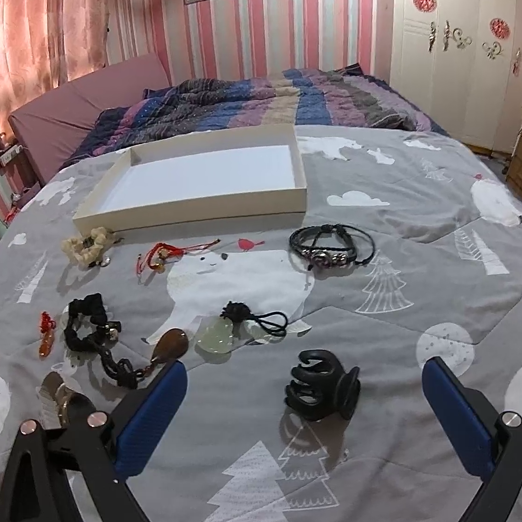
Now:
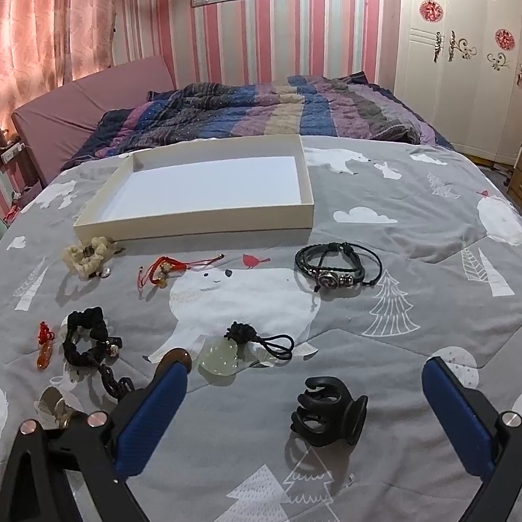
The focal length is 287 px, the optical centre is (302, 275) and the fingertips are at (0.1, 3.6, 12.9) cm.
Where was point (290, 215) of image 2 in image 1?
[284, 199]
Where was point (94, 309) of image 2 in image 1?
[93, 295]
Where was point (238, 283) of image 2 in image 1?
[234, 265]
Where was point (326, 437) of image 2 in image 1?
[320, 411]
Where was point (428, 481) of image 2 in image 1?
[424, 457]
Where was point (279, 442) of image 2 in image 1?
[274, 418]
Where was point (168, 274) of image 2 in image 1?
[166, 260]
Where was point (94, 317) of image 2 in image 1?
[94, 303]
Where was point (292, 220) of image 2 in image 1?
[286, 204]
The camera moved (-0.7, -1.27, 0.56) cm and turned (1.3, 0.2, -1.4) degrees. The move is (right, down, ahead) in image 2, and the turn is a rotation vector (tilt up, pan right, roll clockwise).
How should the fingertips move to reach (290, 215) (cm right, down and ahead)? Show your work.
In image 1: (284, 199)
Lens distortion: small
Without the rotation = (284, 199) rotated by (-1.3, -0.2, 1.4) degrees = (285, 205)
Shift in y = 205 − 215 = -10 px
Pixels from centre = 205 − 275 = -70 px
Depth = (focal length × move down − pixels from centre × move ahead) ÷ shift = (287 × (-1.27) − (-70) × 0.56) ÷ (-10) = (-364.49 − (-39.2)) ÷ (-10) = -325.29 ÷ (-10) = 32.5 cm
Right of the camera = (x − centre x) × depth ÷ focal length = (290 − 302) × 32.5 ÷ 287 = -1.4 cm
Down from the camera = (y − centre y) × depth ÷ focal length = (215 − 275) × 32.5 ÷ 287 = -6.8 cm
Offset = (right, down, depth) − fingertips = (-1.4, -6.8, 32.5) − (0.1, 3.6, 12.9) = (-1.5, -10.4, 19.6) cm
Would closing now pinch that exact spot? no
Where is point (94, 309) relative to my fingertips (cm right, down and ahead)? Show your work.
In image 1: (93, 295)
Lens distortion: too large to triangulate
Depth ≈ 22.6 cm
Right of the camera ≈ -20.5 cm
Down from the camera ≈ 3.3 cm
Offset = (right, down, depth) − fingertips = (-20.5, 3.3, 22.6) − (0.1, 3.6, 12.9) = (-20.6, -0.3, 9.7) cm
Would closing now pinch that exact spot? no
